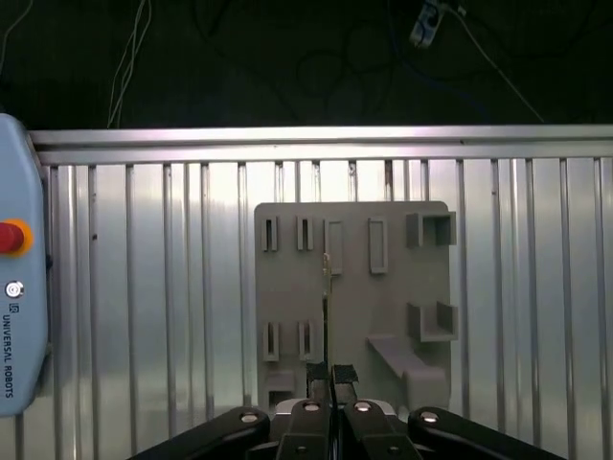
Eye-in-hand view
Q1. Does this frame include the fixture plate? (Y/N)
A1. Y

Q2. Point to a teach pendant. If it isn't there, say "not visible".
A2. x=19, y=307

